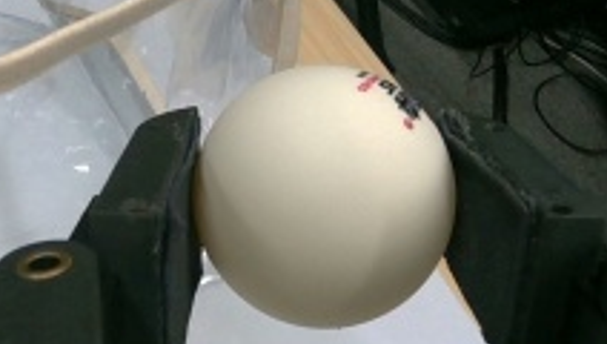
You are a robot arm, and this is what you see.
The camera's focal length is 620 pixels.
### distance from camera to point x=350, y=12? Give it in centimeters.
156.8

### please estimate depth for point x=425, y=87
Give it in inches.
59.1

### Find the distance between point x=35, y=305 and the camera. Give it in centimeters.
6.2

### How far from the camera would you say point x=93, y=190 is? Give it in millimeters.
362

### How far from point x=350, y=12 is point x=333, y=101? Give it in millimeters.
1534

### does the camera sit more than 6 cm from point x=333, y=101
Yes

